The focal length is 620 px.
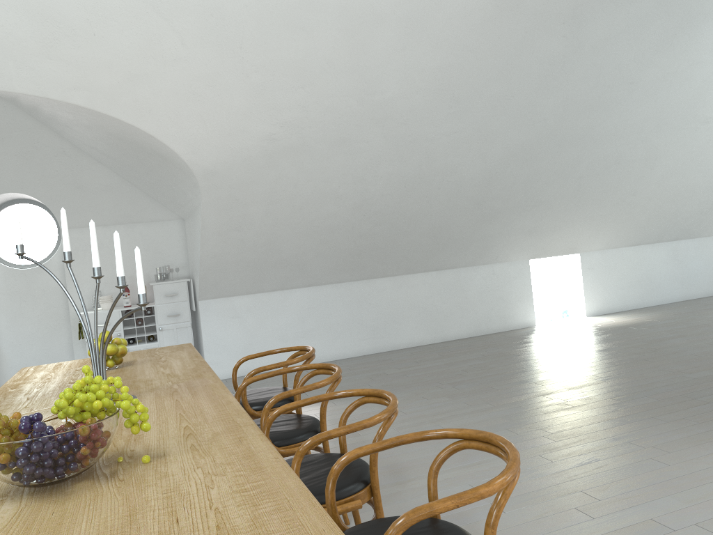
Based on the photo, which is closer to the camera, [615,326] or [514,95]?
[514,95]

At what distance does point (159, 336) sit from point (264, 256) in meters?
1.55

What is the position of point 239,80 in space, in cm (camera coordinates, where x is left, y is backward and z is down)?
(89, -469, -128)

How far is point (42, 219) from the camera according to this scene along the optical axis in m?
38.6

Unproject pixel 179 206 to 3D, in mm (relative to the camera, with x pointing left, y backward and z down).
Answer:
(1936, -6768, -465)

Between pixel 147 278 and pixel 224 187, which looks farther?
pixel 147 278

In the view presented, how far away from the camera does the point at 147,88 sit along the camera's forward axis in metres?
4.51

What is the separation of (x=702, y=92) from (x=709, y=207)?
2.78 meters

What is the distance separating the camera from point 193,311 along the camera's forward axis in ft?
24.7

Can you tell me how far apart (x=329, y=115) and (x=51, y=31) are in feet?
7.10

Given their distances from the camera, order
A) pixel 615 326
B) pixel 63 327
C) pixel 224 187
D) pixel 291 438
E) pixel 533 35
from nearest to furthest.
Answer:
pixel 291 438 → pixel 533 35 → pixel 224 187 → pixel 63 327 → pixel 615 326

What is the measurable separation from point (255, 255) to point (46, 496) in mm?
5027

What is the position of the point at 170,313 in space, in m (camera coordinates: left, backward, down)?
(2.09, -6.94, 0.73)

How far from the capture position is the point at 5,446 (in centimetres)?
144

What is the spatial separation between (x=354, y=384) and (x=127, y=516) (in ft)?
15.4

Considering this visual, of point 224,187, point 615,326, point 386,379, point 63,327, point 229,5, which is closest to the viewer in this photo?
point 229,5

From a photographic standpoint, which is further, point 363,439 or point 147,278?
point 147,278

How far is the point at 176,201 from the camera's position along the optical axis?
6586mm

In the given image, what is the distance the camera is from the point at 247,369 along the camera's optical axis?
7019mm

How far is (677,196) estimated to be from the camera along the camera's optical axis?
26.8ft

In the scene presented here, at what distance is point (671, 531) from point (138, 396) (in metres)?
2.30

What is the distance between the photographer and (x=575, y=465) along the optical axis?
3397mm

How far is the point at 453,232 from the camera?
727 cm
